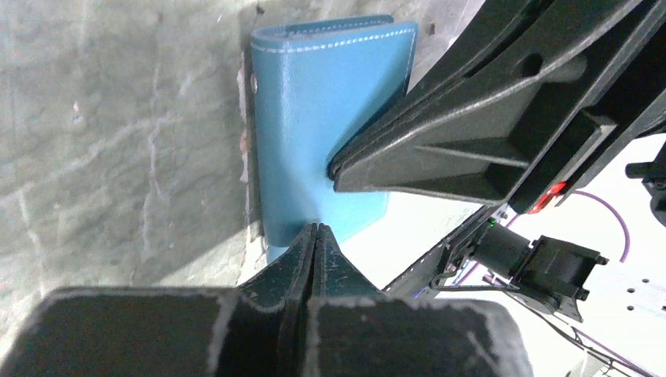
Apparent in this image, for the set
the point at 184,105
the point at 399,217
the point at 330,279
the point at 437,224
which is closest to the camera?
the point at 330,279

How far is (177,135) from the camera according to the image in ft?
0.355

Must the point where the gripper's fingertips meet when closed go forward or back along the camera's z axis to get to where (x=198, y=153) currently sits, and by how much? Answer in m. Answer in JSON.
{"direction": "back", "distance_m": 0.033}

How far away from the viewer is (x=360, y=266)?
259 millimetres

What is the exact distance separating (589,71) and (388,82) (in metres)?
0.069

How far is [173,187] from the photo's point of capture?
0.379ft

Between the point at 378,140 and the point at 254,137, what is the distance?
0.156ft

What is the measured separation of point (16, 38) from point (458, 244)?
1.385 feet

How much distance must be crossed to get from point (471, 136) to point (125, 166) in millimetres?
125

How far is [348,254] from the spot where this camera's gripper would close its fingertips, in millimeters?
90

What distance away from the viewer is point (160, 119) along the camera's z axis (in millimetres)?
102

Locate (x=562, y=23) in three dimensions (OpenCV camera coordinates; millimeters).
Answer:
(73, -53, 105)

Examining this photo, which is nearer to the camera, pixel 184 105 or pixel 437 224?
pixel 184 105

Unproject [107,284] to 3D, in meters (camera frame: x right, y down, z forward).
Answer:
(-0.076, 0.032, 0.115)

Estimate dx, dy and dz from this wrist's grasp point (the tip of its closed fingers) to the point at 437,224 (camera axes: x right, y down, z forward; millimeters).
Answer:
(113, 17, 197)

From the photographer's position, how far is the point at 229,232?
5.69 inches

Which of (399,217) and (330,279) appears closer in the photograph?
(330,279)

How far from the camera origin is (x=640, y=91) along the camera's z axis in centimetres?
11.9

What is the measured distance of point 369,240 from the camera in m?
0.249

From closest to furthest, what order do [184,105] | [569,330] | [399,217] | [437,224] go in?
[184,105]
[399,217]
[437,224]
[569,330]

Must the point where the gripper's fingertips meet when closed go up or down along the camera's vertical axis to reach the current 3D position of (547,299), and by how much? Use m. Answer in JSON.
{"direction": "down", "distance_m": 0.110}

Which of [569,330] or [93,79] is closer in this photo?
[93,79]

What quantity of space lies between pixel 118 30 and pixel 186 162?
44 millimetres

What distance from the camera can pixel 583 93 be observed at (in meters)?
0.117

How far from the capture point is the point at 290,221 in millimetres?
142

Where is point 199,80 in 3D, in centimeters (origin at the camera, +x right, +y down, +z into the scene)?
(-4.1, -3.4, 10.5)
